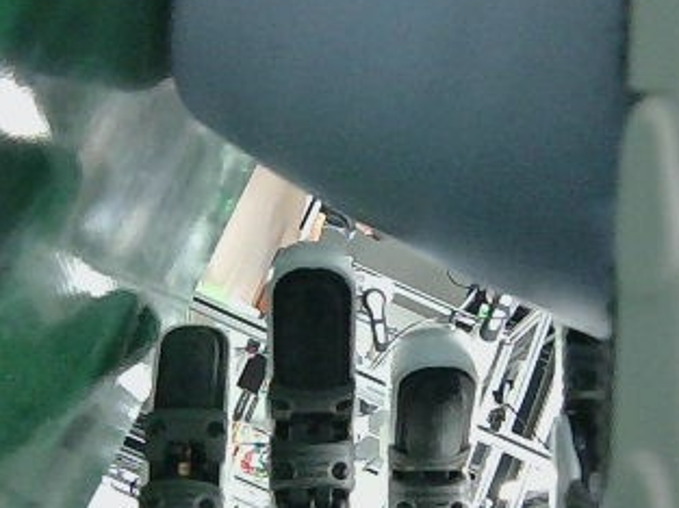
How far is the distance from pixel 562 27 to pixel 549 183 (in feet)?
0.051

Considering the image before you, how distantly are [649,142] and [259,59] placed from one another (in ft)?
0.178

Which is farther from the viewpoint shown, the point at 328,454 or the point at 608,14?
the point at 328,454

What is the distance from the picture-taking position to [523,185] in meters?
0.105

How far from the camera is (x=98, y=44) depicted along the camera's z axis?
0.355ft

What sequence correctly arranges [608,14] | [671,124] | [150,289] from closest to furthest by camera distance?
[671,124]
[608,14]
[150,289]

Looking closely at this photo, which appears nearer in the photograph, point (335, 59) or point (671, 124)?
point (671, 124)

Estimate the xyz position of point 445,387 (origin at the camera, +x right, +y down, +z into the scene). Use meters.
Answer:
(0.022, 0.028, 0.211)

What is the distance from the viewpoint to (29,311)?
0.127 m

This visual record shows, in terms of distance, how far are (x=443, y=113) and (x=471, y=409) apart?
0.119 meters

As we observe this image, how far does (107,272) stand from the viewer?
0.160m

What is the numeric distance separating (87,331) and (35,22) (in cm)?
8.2

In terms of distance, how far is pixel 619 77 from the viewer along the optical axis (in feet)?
0.316

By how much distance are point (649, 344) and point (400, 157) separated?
0.047 meters

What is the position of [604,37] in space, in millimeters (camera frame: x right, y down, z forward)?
(25, -20, 96)

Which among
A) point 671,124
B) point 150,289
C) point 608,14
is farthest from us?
point 150,289

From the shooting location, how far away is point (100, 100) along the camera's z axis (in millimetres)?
118

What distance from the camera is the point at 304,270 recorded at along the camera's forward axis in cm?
20.9

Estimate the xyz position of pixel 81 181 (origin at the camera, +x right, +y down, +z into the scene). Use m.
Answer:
(-0.032, -0.009, 0.124)

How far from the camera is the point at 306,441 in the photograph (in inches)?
8.14

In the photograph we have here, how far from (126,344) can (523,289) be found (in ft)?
0.345

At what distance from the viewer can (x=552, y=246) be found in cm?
10.8
